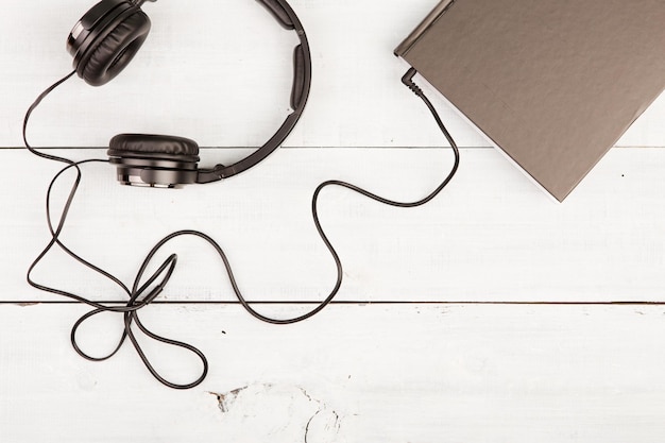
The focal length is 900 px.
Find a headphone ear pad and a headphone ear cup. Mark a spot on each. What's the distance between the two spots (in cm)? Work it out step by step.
Headphone ear pad: pixel (115, 50), depth ≈ 73.0 cm
Headphone ear cup: pixel (154, 159), depth ≈ 73.1 cm
Difference in the image plane ≈ 9.4 cm
Depth difference = 73.1 - 73.0 = 0.1 cm
Straight-line distance = √(difference in the image plane² + depth difference²) = √(9.4² + 0.1²) = 9.4 cm
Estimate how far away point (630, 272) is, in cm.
81.2
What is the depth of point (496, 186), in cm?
80.7
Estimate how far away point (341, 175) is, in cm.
80.5
